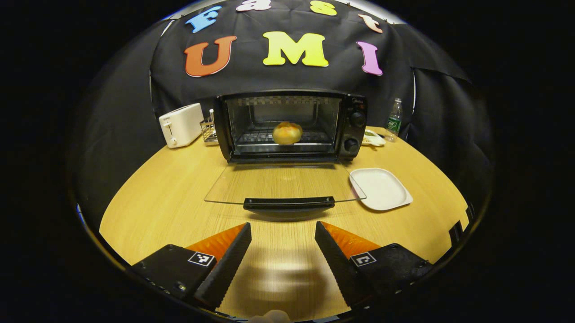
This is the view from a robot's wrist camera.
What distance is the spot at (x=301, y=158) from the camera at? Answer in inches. 12.5 inches.
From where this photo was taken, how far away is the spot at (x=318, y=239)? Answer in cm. 12.7 centimetres.
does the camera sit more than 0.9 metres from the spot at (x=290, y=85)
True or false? False.
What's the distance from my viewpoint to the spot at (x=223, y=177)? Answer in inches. 11.7 inches.
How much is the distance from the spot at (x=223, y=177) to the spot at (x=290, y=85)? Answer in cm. 54.4 centimetres.
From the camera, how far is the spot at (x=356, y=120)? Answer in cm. 25.5 centimetres.
